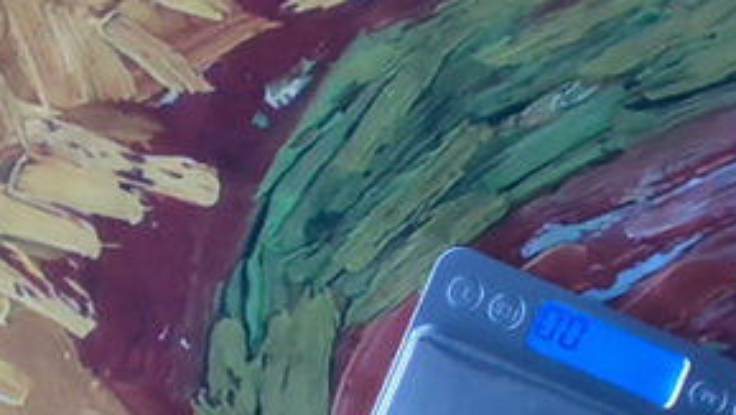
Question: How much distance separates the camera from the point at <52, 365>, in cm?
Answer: 32.5 cm

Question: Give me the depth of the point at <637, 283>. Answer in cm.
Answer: 32.4 cm

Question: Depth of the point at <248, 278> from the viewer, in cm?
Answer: 32.5 cm

